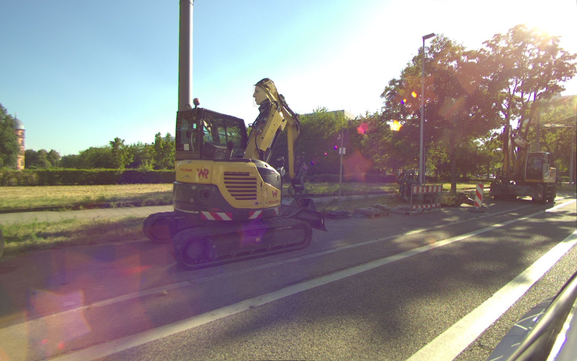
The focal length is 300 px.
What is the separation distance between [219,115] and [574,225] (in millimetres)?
11937

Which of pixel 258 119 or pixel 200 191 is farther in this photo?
pixel 258 119

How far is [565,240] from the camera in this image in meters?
7.35

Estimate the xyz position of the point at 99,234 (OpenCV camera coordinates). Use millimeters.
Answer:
(-4030, 1198, 6498)

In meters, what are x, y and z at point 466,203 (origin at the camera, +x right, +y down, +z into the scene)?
(9.77, 1.38, 16.04)

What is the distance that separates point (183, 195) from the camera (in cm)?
538

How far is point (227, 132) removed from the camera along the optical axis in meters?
6.09

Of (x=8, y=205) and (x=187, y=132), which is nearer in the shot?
(x=187, y=132)

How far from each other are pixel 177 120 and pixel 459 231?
27.2 ft

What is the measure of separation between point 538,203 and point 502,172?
11.2ft

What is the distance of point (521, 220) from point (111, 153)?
198 feet

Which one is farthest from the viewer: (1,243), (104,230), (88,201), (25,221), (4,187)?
(4,187)

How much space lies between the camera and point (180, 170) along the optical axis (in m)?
5.62

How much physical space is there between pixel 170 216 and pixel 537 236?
30.8ft

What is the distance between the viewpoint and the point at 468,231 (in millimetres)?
8945

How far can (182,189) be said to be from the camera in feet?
18.0

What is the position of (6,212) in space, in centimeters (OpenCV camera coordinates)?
(-795, 97, 852)

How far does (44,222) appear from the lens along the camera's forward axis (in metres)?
7.03

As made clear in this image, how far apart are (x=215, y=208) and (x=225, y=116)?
1.74m

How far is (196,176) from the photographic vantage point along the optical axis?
5.33 metres

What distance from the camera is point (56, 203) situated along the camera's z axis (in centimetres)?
944

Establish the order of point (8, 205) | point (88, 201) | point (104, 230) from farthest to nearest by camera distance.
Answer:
point (88, 201) > point (8, 205) > point (104, 230)

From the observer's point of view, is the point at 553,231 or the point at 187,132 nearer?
the point at 187,132
